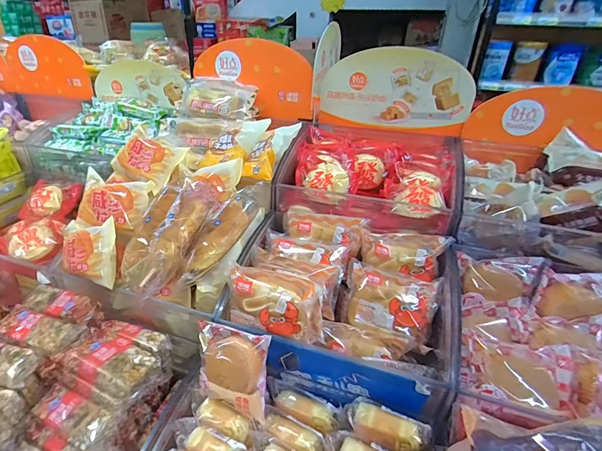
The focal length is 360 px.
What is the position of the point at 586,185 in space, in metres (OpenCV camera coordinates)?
(0.427, -0.060, 0.599)

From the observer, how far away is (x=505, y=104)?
87.2 centimetres

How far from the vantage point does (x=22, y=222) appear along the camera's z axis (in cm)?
71.4

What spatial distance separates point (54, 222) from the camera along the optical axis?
67.5cm

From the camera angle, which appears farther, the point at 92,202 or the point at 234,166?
the point at 234,166

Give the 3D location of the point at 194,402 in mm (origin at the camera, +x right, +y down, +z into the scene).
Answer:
(-142, 235, 471)

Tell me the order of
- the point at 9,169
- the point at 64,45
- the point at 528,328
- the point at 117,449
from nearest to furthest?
the point at 117,449 → the point at 528,328 → the point at 9,169 → the point at 64,45

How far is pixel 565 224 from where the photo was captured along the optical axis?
577 millimetres

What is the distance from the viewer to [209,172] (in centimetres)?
61.8

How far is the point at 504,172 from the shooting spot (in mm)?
681

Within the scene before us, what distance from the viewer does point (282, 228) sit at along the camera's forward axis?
653 mm

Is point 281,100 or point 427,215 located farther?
point 281,100

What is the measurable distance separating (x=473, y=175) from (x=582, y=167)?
15.5 centimetres

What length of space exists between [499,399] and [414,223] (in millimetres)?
291

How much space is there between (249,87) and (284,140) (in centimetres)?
20.0

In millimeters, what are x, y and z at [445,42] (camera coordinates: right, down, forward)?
(843, -1089, 2268)

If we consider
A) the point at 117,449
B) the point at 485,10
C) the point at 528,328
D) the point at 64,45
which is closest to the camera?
the point at 117,449

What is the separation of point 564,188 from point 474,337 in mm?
338

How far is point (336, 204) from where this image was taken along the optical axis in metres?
0.65

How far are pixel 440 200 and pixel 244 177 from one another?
32.7 cm

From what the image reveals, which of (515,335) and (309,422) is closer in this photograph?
(309,422)

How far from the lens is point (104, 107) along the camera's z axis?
0.86 m

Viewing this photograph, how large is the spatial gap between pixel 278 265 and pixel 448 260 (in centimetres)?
25.4
